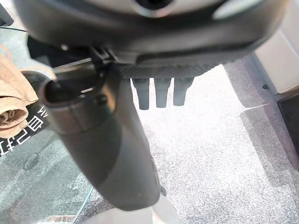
In the depth comparison of the spot at [134, 194] and the spot at [219, 199], the closer one is the spot at [134, 194].
Measured in 3D, the distance from the spot at [219, 199] to the spot at [83, 215] is 48.8cm.
The distance from the spot at [22, 112] to the spot at [157, 71] is 30.6cm.
Looking through the camera, the spot at [39, 199] is about 51.5cm away.
The depth of the spot at [22, 112] is 26.0cm.
